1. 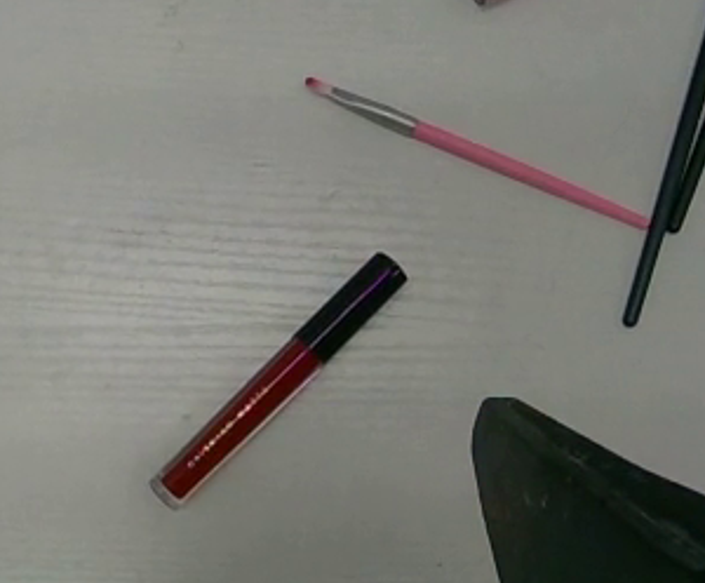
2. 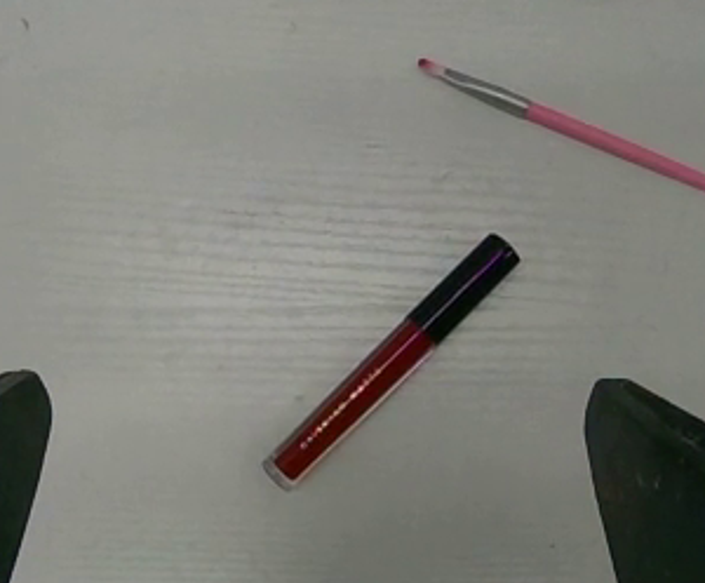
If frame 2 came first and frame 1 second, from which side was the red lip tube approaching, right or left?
Right
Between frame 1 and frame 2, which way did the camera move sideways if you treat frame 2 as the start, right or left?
Right
